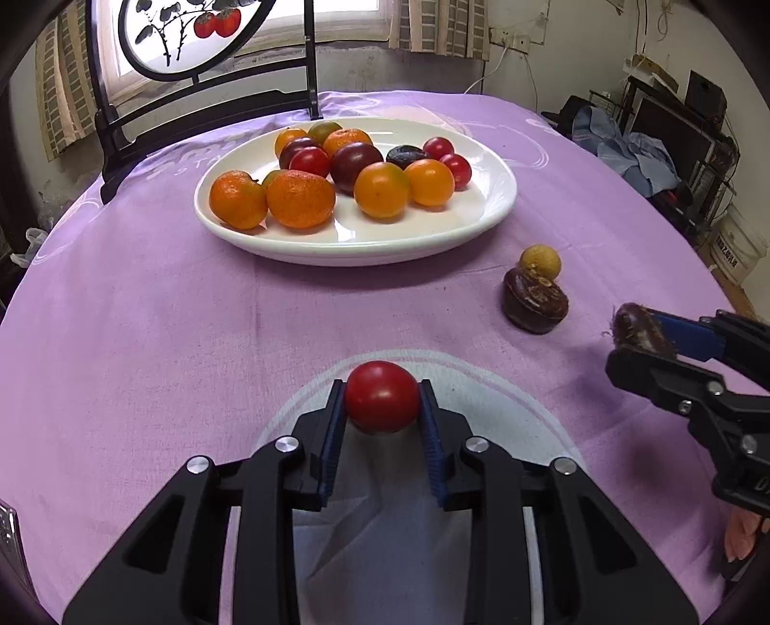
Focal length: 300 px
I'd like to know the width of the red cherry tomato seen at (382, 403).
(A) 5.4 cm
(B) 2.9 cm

(B) 2.9 cm

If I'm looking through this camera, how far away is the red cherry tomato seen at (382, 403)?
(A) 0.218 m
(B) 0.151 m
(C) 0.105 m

(C) 0.105 m

